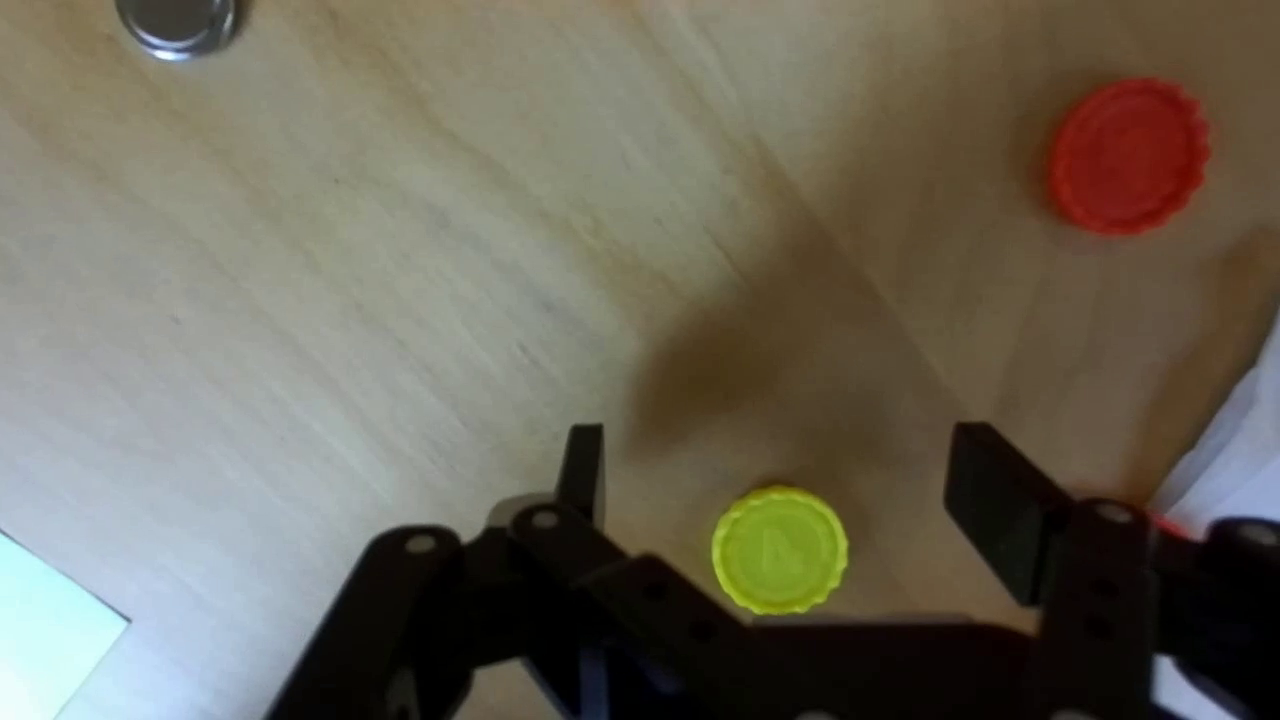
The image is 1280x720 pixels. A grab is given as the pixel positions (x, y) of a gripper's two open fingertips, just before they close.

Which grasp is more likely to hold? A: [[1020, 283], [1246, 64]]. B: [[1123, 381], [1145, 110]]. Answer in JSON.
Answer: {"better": "A", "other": "finger_hits_object"}

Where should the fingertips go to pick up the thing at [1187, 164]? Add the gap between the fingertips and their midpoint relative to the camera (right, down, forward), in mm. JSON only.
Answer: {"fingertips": [[1109, 285], [1126, 23]], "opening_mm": 55, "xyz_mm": [102, -45, 159]}

